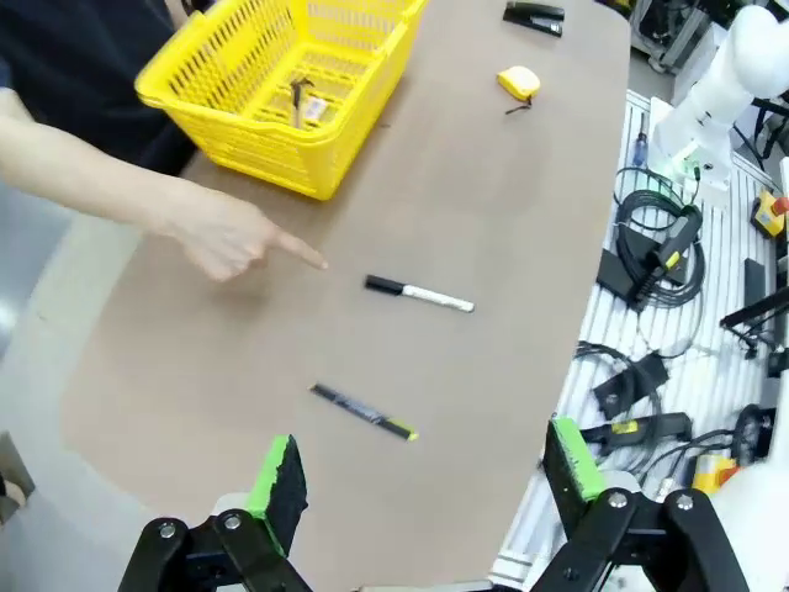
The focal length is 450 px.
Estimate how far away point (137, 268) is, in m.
0.542
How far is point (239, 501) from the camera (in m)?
0.105
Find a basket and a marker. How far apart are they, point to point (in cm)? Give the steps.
Basket: pixel (220, 77), depth: about 52.1 cm
Marker: pixel (360, 410), depth: about 49.7 cm
Gap across the image: about 47.0 cm
Depth gap = 52.1 - 49.7 = 2.4 cm
Straight-line distance = sqrt(gap across the image^2 + depth gap^2) = sqrt(47.0^2 + 2.4^2) = 47.1 cm
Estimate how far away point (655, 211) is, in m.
0.770
